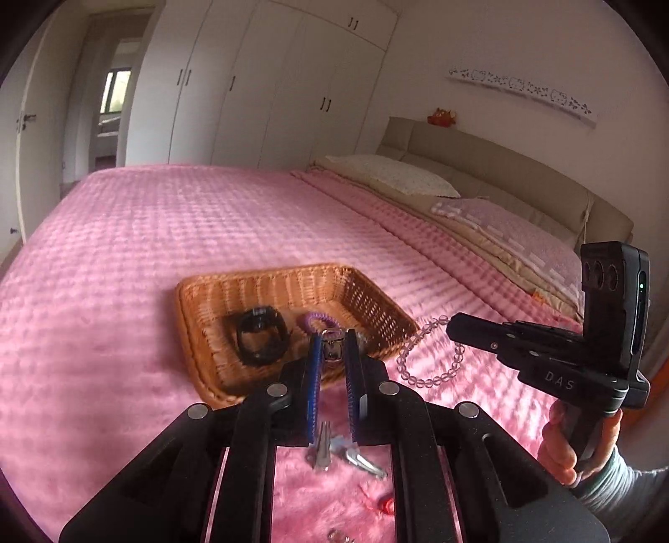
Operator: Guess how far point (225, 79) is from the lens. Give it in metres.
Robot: I'd say 1.346 metres.
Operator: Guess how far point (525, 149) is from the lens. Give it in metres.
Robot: I'd say 1.151 metres.
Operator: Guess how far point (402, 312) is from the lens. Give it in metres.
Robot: I'd say 0.360 metres.
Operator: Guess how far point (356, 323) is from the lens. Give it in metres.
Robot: I'd say 0.395 metres.
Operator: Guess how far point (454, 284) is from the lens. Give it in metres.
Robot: I'd say 0.680 metres.
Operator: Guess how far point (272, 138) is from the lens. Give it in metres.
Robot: I'd say 1.867 metres.
